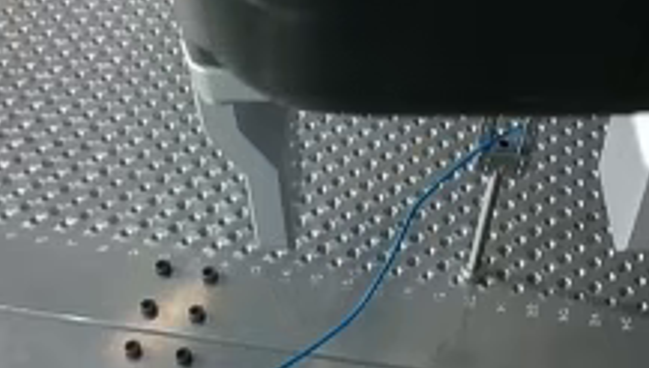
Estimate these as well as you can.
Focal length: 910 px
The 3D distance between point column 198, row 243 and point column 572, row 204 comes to 25.9 cm.
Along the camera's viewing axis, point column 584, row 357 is 54.8 cm out.
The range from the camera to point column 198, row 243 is 60.3 cm.
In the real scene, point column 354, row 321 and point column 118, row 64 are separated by 29.3 cm, point to point.
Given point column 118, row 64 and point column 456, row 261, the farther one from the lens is point column 118, row 64.
